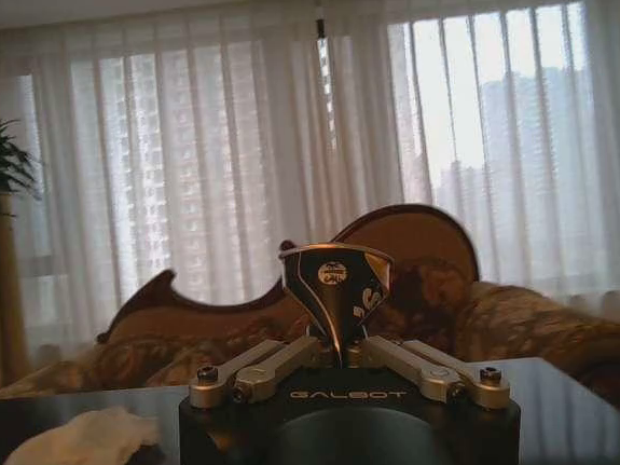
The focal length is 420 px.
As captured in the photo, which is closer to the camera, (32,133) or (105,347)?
(105,347)

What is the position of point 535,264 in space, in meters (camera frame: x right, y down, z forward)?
(1.289, 0.185, 2.386)

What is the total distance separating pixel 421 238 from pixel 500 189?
92.9 centimetres

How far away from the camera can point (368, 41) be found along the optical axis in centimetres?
245.0

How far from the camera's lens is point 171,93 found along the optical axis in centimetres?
248.1

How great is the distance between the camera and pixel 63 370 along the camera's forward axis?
5.010 feet

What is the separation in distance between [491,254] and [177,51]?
7.127 feet

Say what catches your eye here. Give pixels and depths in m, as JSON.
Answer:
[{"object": "white tissue wad", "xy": [82, 447], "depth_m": 0.412}]

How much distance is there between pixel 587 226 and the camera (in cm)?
237.1

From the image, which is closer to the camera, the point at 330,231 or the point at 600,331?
the point at 600,331

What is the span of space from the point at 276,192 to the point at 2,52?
6.099ft

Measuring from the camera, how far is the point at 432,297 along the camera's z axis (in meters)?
1.516

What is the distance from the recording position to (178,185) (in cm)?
248.0

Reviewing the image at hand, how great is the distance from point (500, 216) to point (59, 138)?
2.633 metres

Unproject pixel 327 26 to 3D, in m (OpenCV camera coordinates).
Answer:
(0.103, -1.205, 2.461)

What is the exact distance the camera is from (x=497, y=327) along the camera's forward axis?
1.231m

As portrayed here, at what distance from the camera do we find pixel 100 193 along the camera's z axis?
8.213 feet

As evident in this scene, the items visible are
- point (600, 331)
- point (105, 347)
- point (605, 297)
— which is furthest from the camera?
point (605, 297)
